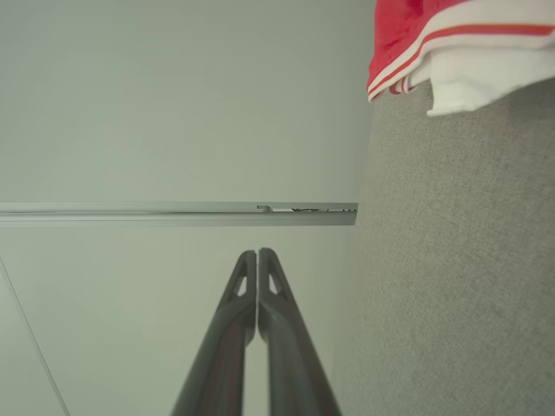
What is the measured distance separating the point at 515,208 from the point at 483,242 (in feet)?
0.09

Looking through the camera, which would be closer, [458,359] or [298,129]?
[458,359]

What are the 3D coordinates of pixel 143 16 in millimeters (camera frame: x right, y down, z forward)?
(-273, -388, 574)

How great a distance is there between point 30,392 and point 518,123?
155.9 centimetres

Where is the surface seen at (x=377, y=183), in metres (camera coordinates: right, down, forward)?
(0.112, -0.028, 0.339)

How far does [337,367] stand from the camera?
46.7 cm

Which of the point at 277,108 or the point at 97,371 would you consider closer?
the point at 277,108

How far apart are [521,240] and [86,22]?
2.539 ft

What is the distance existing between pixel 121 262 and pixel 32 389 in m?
0.76

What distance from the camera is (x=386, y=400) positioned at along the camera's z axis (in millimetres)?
276

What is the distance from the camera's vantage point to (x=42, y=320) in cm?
84.2

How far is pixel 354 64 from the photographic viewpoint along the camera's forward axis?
63.6 cm

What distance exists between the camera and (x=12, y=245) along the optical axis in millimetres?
736

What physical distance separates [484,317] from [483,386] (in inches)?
1.60

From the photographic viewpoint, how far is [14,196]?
26.78 inches

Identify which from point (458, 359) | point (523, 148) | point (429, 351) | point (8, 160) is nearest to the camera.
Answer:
point (523, 148)

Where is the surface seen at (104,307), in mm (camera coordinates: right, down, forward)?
(-552, 315, 836)

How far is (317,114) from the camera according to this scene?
667 mm

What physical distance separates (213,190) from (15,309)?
31.18 inches

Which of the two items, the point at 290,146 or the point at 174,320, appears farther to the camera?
the point at 174,320

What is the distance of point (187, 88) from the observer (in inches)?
24.74

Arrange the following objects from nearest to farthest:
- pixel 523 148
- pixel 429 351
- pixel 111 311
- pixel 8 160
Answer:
1. pixel 523 148
2. pixel 429 351
3. pixel 8 160
4. pixel 111 311

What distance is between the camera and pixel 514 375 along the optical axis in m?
0.15
